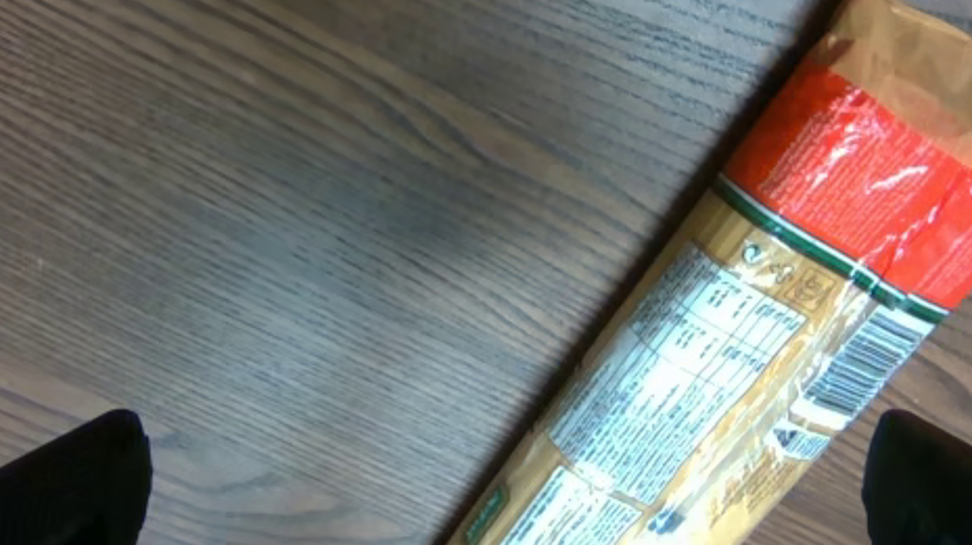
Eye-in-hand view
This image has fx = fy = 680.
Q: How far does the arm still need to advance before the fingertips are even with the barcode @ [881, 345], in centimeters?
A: 9.3 cm
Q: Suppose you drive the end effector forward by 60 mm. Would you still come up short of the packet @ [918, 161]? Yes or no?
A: yes
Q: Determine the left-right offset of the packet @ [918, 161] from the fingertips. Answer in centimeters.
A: right by 11.3 cm
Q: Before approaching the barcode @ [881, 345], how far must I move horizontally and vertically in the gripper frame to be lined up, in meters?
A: right by 0.116 m and down by 0.053 m
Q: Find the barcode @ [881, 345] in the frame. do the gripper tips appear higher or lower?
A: lower
